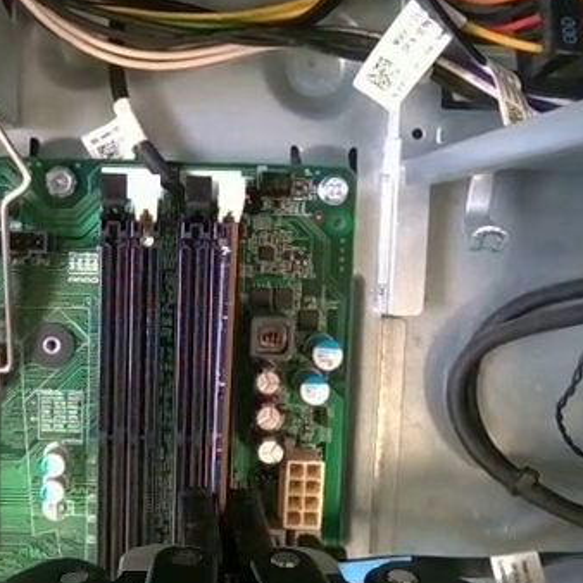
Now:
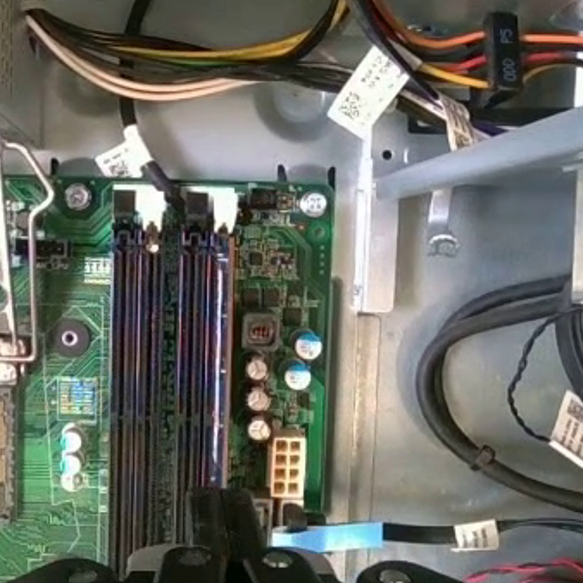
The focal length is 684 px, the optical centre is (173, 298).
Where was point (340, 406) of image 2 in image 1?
[361, 421]
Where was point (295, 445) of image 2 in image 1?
[313, 470]
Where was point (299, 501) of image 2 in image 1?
[316, 532]
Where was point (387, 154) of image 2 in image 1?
[417, 133]
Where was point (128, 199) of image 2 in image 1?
[118, 184]
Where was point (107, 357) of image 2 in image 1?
[95, 367]
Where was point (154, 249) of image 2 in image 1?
[149, 242]
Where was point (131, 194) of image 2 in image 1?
[122, 178]
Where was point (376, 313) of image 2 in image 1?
[403, 315]
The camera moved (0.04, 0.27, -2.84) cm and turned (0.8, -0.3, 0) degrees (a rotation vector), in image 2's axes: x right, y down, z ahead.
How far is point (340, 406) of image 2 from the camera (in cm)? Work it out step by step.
Same point in image 1: (361, 421)
Lens distortion: small
With the camera's turn undone = (361, 421) rotated by (-0.8, 0.3, 0) degrees = (365, 431)
Disparity in x = 365 − 340 = 25 px
Pixels from centre = 365 − 173 = 192 px
Depth = (focal length × move right − pixels from centre × move ahead) / disparity = (684 × 0.04 − 192 × (-2.84)) / 25 = (27.36 − (-545.28)) / 25 = 572.64 / 25 = 22.9 cm
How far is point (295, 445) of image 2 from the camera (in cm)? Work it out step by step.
Same point in image 1: (313, 470)
Lens distortion: small
With the camera's turn undone = (313, 470) rotated by (-0.8, 0.3, 0) degrees = (317, 480)
Disparity in y = 480 − 445 = 35 px
Pixels from centre = 480 − 298 = 182 px
Depth = (focal length × move down − pixels from centre × move ahead) / disparity = (684 × 0.27 − 182 × (-2.84)) / 35 = (184.68 − (-516.88)) / 35 = 701.56 / 35 = 20.0 cm
